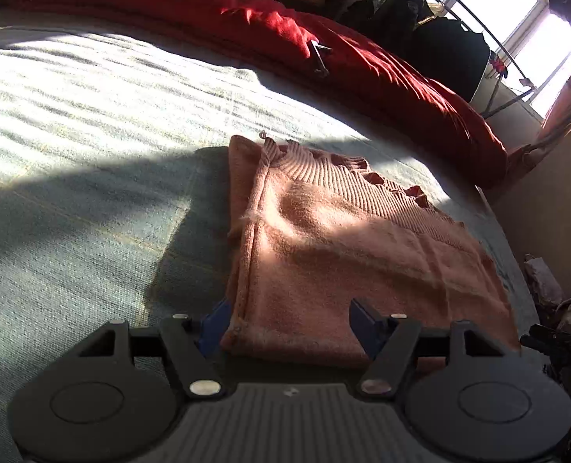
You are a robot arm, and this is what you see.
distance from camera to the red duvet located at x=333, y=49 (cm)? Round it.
Approx. 62 centimetres
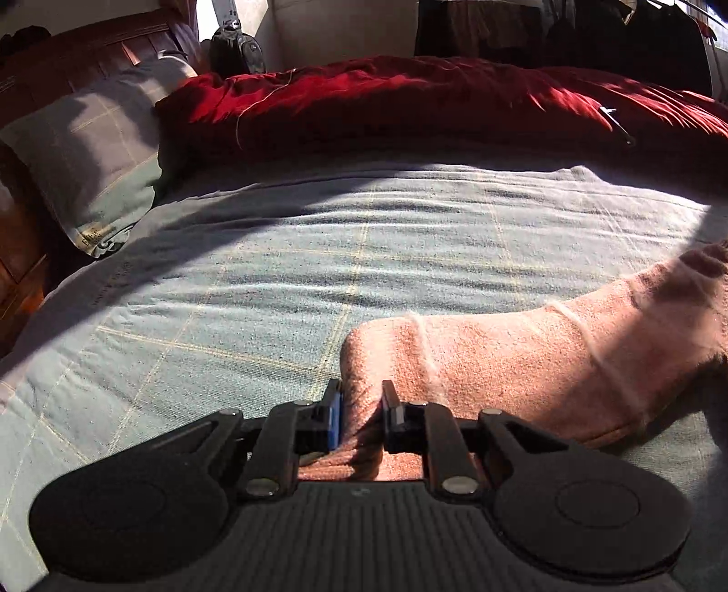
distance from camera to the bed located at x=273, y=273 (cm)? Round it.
Approx. 36 centimetres
